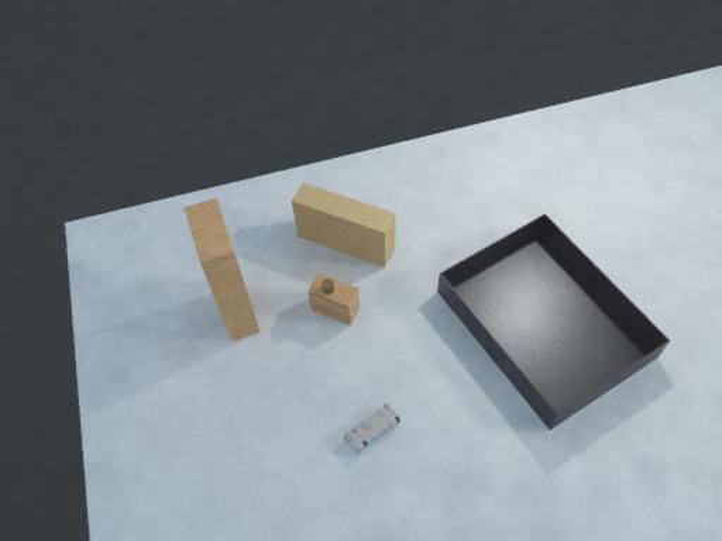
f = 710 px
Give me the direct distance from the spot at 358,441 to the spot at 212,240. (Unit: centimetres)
32.7 centimetres
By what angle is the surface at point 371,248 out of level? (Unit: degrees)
90 degrees
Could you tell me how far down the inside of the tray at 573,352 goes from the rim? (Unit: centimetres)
5.2 centimetres
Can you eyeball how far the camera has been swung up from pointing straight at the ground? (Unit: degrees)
33 degrees
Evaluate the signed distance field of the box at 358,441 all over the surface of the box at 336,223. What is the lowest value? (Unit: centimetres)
23.0 centimetres
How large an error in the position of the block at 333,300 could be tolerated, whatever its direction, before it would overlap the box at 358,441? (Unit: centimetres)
13.9 centimetres
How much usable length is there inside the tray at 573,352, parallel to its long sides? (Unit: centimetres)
25.7 centimetres
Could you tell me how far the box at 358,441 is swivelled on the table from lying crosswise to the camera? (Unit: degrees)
37 degrees
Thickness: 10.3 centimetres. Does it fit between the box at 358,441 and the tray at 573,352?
Yes
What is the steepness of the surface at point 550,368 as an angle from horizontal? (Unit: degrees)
0 degrees
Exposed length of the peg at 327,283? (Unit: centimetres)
1.6 centimetres
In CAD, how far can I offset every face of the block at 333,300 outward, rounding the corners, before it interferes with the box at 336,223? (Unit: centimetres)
8.0 centimetres
